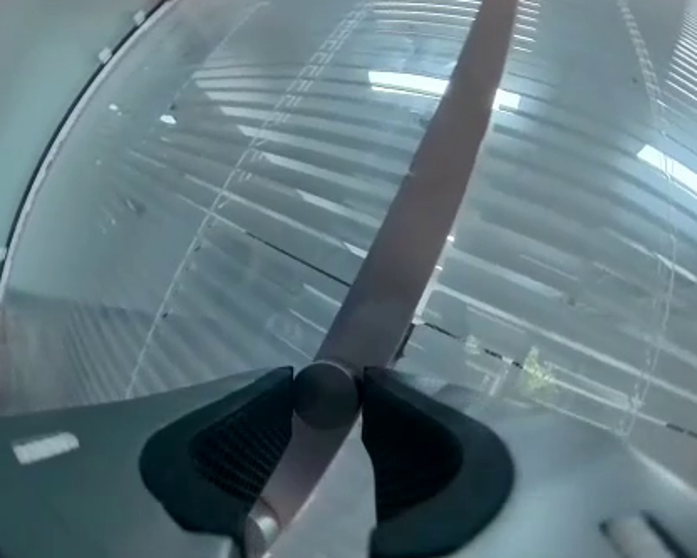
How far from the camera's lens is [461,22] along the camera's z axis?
0.173 meters

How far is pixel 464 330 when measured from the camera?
131 mm

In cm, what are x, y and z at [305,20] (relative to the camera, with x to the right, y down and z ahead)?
(-5.5, -36.1, 24.9)

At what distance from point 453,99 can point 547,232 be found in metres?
0.113

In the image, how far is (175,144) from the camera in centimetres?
26.1

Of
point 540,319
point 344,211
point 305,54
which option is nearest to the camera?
point 540,319

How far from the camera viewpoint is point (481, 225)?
136mm

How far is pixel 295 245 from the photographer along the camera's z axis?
175mm

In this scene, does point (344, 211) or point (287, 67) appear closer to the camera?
point (344, 211)

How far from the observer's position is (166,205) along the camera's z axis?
0.774 ft

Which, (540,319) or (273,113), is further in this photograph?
(273,113)

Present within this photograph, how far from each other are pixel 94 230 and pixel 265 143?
0.335 meters

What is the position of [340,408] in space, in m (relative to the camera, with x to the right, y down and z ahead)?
(-0.003, 0.057, 0.108)

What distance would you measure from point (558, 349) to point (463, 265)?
7.0 centimetres

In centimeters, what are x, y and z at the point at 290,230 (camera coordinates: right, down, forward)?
(-4.2, -3.5, 17.9)

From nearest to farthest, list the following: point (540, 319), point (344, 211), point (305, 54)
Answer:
point (540, 319) < point (344, 211) < point (305, 54)

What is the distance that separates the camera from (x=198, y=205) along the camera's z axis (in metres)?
0.219

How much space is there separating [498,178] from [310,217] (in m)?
0.127

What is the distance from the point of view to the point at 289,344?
161 mm

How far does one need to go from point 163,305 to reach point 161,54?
2.264 feet

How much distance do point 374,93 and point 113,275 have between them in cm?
35.9

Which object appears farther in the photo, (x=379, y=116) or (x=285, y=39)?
(x=285, y=39)

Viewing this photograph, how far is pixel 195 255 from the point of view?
205 mm
